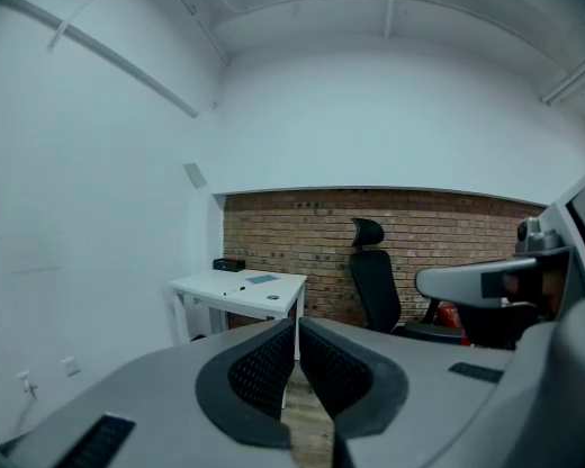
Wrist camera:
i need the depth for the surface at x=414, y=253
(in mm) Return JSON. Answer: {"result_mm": 1115}
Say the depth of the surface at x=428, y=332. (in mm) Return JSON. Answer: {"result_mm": 499}
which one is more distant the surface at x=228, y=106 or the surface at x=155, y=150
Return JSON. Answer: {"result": "surface at x=228, y=106"}
